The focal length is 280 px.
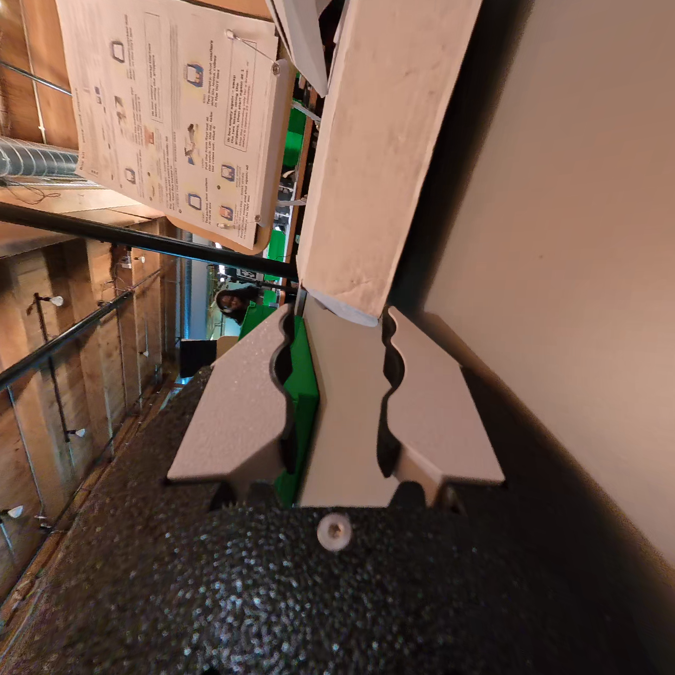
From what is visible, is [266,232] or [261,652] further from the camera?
[266,232]

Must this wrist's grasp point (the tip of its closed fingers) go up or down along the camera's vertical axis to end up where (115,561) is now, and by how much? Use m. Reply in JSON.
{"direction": "down", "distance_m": 0.054}

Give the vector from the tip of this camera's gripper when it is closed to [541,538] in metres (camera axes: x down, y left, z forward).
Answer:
(0.052, -0.038, -0.100)

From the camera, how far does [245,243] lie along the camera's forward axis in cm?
50.9

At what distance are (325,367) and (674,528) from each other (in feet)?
0.925

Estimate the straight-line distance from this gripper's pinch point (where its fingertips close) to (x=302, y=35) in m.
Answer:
0.152

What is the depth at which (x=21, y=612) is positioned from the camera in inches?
137.98

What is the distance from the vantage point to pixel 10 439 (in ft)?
10.789

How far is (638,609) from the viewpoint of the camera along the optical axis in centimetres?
5.2

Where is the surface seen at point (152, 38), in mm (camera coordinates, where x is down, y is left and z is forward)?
(-441, 273, 418)

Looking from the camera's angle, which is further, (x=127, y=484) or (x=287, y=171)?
(x=287, y=171)

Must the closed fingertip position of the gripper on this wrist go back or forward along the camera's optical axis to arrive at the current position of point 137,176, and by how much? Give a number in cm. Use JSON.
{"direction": "forward", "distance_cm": 37.9}

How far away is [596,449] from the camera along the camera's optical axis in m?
0.062

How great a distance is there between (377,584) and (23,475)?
5.504 m

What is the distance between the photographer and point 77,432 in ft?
14.135

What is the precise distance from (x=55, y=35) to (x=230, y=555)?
5073mm

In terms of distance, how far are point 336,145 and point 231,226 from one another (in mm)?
436

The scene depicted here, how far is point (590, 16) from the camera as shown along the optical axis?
0.077 meters

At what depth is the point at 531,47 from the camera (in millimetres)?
95

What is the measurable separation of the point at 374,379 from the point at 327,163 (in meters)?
0.122

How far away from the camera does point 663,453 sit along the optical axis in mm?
52

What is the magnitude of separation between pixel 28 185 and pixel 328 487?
369.5 cm

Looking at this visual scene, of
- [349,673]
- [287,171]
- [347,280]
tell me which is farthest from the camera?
[287,171]

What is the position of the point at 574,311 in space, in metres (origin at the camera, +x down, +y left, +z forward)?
(-0.006, -0.059, 0.070)

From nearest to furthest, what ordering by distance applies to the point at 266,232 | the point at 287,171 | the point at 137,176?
the point at 266,232, the point at 137,176, the point at 287,171

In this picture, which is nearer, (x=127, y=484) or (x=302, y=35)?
(x=127, y=484)

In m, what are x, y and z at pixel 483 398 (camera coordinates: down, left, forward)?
(0.018, -0.042, 0.082)
